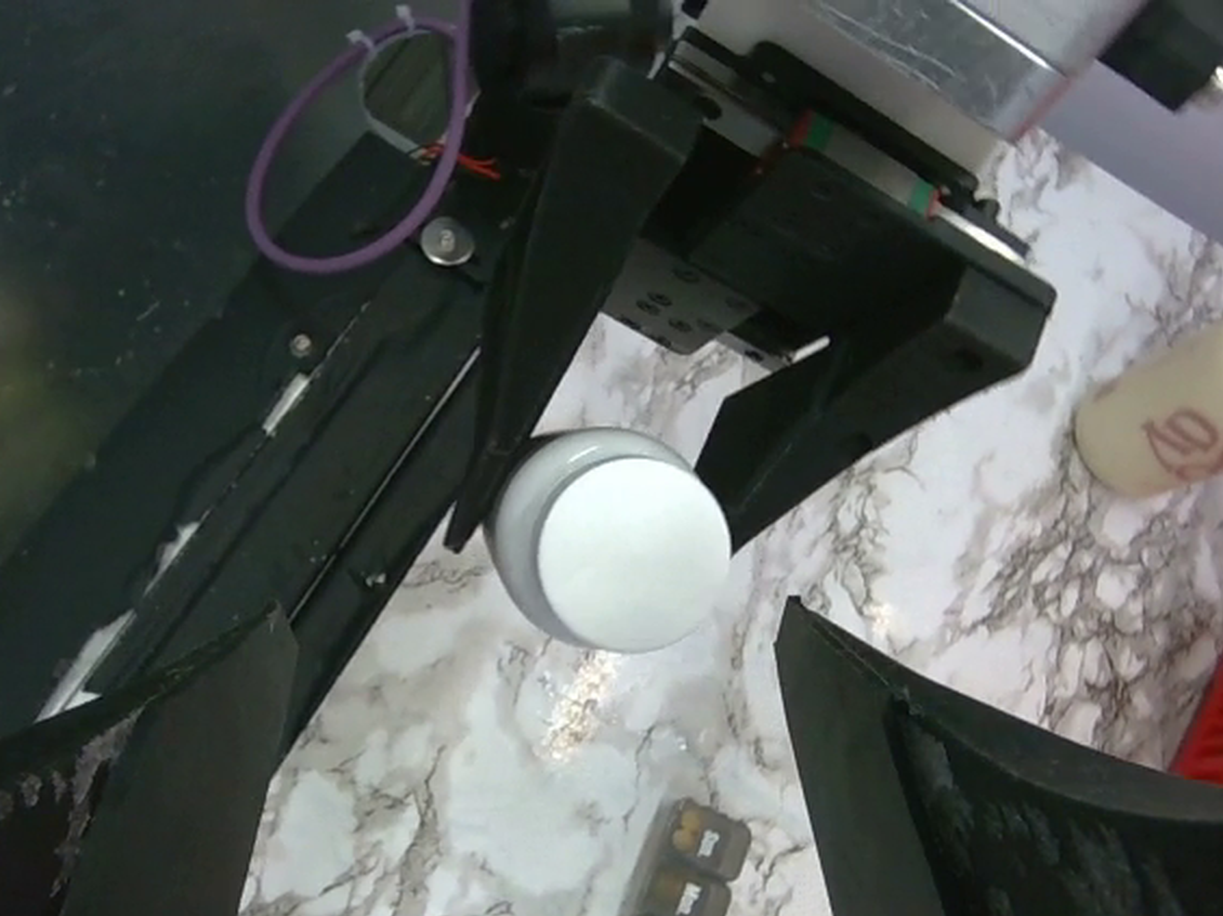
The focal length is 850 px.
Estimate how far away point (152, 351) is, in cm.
43.3
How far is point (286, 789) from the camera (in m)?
0.39
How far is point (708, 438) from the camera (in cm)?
24.5
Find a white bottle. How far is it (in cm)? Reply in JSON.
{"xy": [1169, 423], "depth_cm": 46.4}
